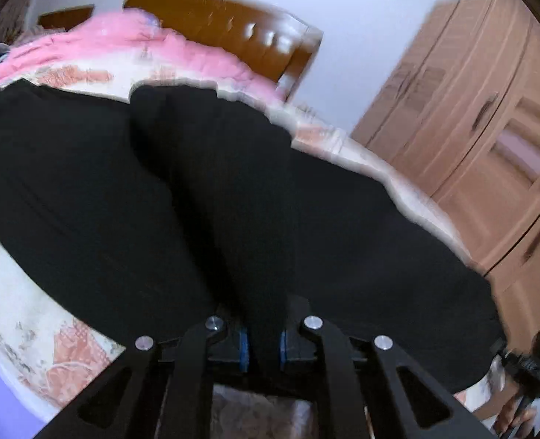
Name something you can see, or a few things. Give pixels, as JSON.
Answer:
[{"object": "floral bedsheet", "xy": [19, 314]}, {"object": "wooden headboard", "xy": [222, 30]}, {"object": "pink quilt", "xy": [126, 52]}, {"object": "wooden wardrobe", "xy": [480, 122]}]

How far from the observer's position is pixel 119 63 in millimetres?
313

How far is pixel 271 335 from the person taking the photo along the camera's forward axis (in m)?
0.08

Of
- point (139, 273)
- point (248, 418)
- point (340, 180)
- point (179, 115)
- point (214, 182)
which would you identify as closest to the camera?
point (248, 418)

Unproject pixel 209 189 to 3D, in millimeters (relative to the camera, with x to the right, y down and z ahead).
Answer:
(-36, -18, 133)

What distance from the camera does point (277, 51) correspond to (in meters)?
1.30

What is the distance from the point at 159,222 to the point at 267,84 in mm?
1591

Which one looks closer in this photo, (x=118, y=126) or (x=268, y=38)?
(x=118, y=126)

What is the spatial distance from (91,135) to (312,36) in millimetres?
1745

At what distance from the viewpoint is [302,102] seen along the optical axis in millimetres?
1637

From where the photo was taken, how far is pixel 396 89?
4.055 feet

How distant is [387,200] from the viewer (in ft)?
0.98

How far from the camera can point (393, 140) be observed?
3.664 feet

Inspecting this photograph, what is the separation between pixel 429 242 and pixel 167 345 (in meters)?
0.32

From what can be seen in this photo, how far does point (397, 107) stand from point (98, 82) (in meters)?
1.51

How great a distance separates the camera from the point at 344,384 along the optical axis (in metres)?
0.05

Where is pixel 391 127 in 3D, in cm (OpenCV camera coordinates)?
(74.2, -56.2, 116.9)

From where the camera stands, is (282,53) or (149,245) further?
(282,53)
